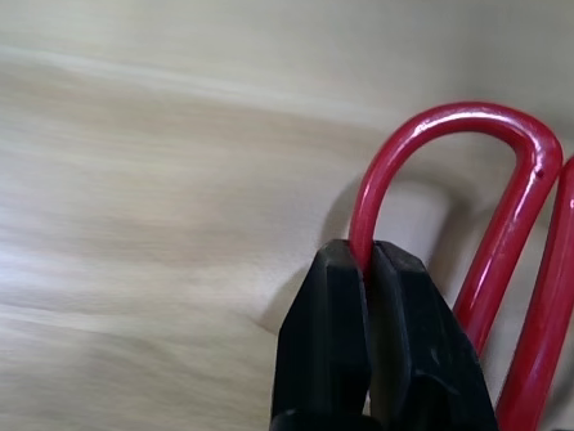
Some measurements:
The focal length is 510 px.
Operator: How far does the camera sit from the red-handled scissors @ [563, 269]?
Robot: 4.1 inches
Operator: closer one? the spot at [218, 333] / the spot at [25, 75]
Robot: the spot at [218, 333]
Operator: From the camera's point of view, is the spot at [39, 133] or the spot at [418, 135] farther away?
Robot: the spot at [39, 133]
